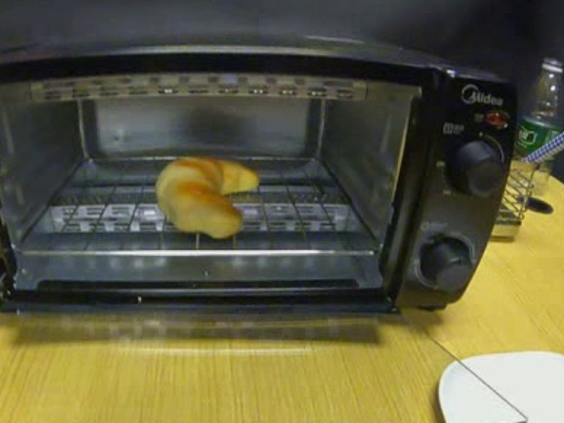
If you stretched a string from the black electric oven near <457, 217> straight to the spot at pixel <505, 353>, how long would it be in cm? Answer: 10.7
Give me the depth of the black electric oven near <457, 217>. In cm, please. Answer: 25.8
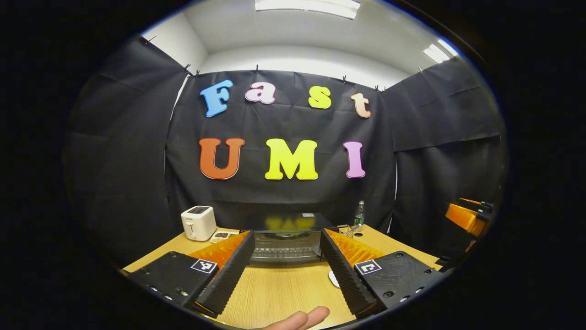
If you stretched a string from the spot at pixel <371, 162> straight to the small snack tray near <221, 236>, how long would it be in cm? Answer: 106.0
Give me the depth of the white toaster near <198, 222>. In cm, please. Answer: 49.4
